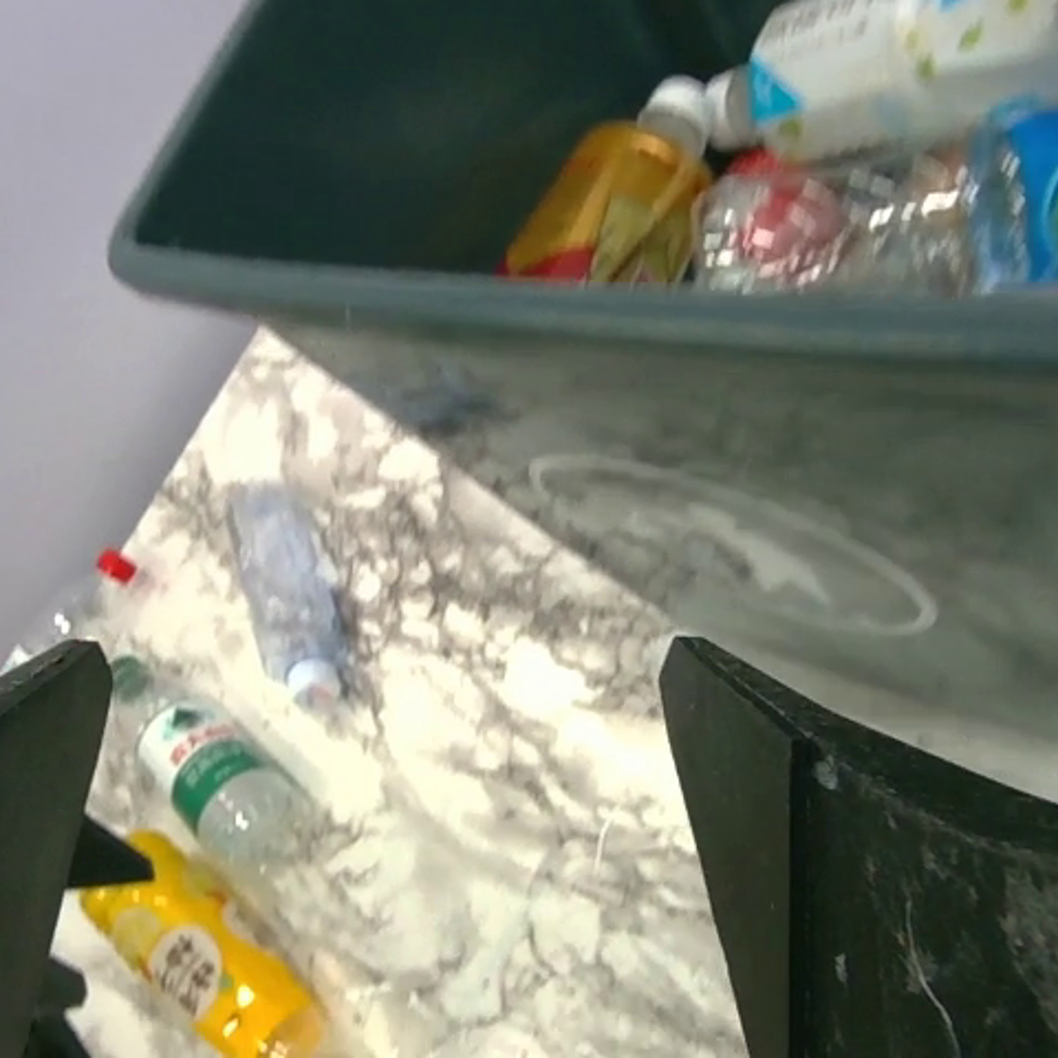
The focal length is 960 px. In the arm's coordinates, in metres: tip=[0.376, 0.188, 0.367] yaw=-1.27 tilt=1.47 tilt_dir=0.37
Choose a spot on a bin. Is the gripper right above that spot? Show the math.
Bin: at (977, 505)
Spot straight below the gripper: (878, 956)
Gap right in the picture ≈ 0.087 m
Gap up in the picture ≈ 0.043 m
Picture right, in the arm's axes = (cos(yaw), sin(yaw)) = (cos(-1.27), sin(-1.27)) = (0.296, -0.955)
Picture up, in the arm's axes = (-sin(yaw), cos(yaw)) = (0.955, 0.296)
Move = gap right · picture right + gap up · picture up = 0.087 · (0.296, -0.955) + 0.043 · (0.955, 0.296) = (0.067, -0.070) m
New position = tip + move = (0.376, 0.188) + (0.067, -0.070) = (0.443, 0.118) m
Distance to move = √(0.067² + (-0.070)²) = 0.097 m
Lined up (within 0.02 m)? 0.097 ≥ 0.02, so no
